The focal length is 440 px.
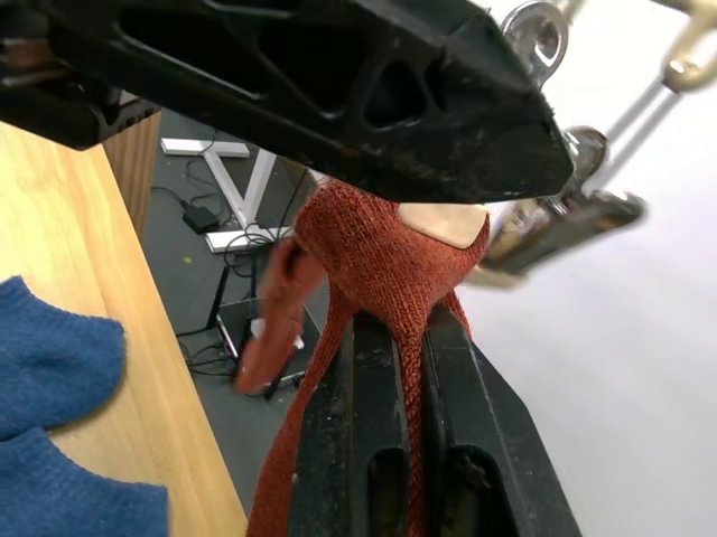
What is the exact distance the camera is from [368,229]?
8.1cm

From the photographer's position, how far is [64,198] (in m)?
0.335

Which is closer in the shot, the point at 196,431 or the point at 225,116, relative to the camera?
the point at 225,116

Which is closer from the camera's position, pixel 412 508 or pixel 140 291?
pixel 412 508

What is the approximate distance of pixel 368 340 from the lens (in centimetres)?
7.1

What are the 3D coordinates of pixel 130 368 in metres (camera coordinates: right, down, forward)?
(-0.140, 0.063, 0.264)

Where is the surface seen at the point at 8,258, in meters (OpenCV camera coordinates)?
(-0.233, -0.005, 0.284)

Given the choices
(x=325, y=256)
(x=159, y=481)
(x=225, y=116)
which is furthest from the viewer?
(x=159, y=481)

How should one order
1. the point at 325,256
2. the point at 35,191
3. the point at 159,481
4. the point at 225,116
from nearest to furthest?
the point at 225,116 < the point at 325,256 < the point at 159,481 < the point at 35,191

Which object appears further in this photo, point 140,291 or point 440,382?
point 140,291

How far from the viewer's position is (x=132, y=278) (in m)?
0.311

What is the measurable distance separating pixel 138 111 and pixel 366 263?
0.052m

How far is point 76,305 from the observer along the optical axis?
0.906ft

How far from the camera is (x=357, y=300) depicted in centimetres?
8.0

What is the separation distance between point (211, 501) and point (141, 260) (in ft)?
0.597

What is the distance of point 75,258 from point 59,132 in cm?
27.5

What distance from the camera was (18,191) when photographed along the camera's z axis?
0.323m

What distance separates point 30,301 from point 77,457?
98 mm

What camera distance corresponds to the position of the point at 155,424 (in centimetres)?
24.7

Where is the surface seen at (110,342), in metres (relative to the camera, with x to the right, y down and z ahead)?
(-0.148, 0.046, 0.256)

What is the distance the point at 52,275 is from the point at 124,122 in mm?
264

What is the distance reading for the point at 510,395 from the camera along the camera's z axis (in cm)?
6.5

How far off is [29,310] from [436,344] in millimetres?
274
